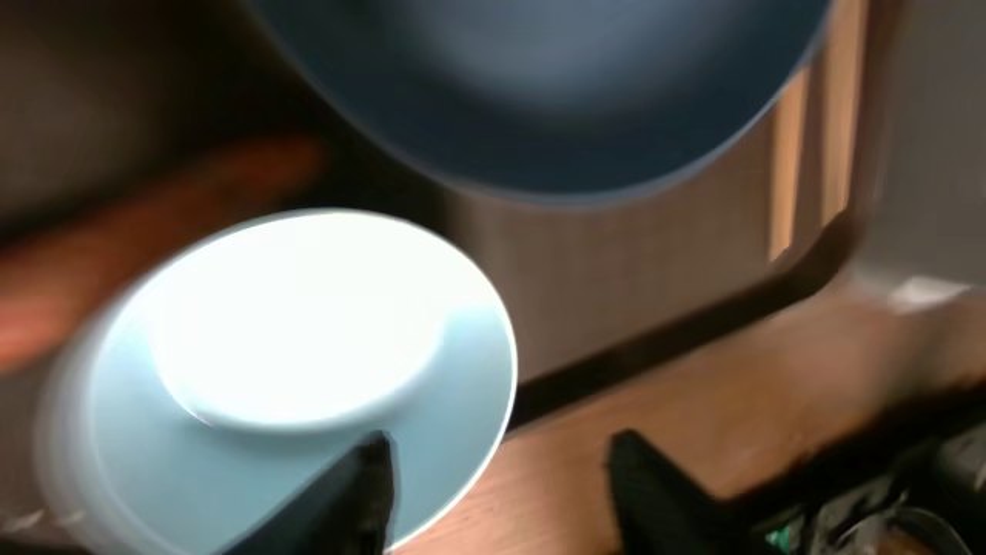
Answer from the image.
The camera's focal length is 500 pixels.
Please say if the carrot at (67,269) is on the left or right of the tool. Left
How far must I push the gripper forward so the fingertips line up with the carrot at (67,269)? ~5.0 cm
